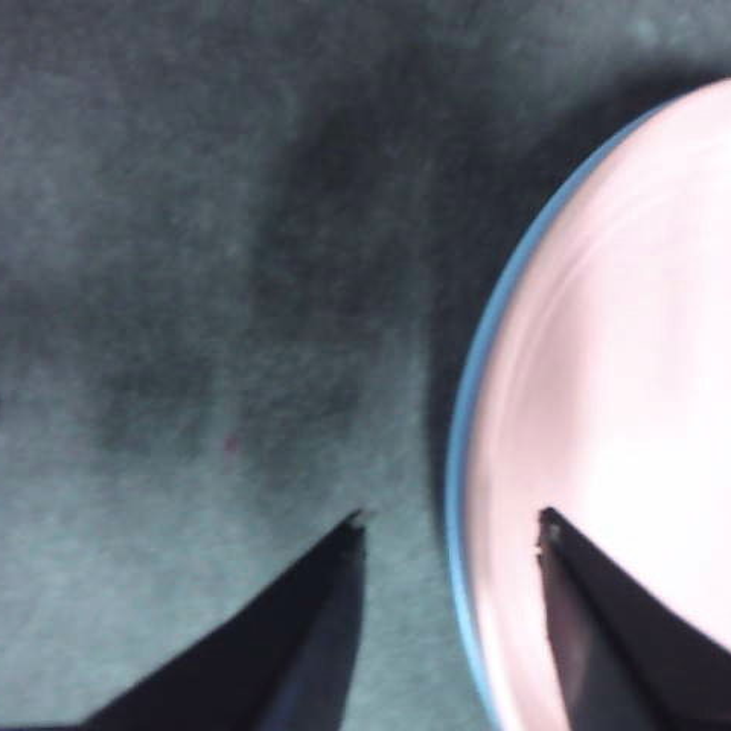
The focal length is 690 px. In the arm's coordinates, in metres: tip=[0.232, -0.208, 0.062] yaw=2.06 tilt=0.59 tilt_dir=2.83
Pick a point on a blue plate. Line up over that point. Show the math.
Blue plate: at (462, 413)
Spot straight below the gripper: (385, 501)
Offset right in the image ≈ 0.009 m
Offset up in the image ≈ 0.020 m
Image right, in the arm's axes = (cos(yaw), sin(yaw)) = (cos(2.06), sin(2.06)) = (-0.470, 0.883)
Image up, in the arm's axes = (-sin(yaw), cos(yaw)) = (-0.883, -0.470)
Move = offset right × image right + offset up × image up = 0.009 × (-0.470, 0.883) + 0.020 × (-0.883, -0.470) = (-0.022, -0.001) m
Goal = tip + move = (0.232, -0.208) + (-0.022, -0.001) = (0.210, -0.209) m
Distance to move = √((-0.022)² + (-0.001)²) = 0.022 m
Already lined up (within 0.02 m)? 0.022 ≥ 0.02, so no
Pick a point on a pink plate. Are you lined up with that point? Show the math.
Pink plate: at (718, 383)
Spot straight below the gripper: (385, 501)
Offset right in the image ≈ 0.092 m
Offset up in the image ≈ 0.027 m
Image right, in the arm's axes = (cos(yaw), sin(yaw)) = (cos(2.06), sin(2.06)) = (-0.470, 0.883)
Image up, in the arm's axes = (-sin(yaw), cos(yaw)) = (-0.883, -0.470)
Move = offset right × image right + offset up × image up = 0.092 × (-0.470, 0.883) + 0.027 × (-0.883, -0.470) = (-0.067, 0.069) m
Goal = tip + move = (0.232, -0.208) + (-0.067, 0.069) = (0.165, -0.139) m
Distance to move = √((-0.067)² + 0.069²) = 0.096 m
Lined up (within 0.02 m)? 0.096 ≥ 0.02, so no
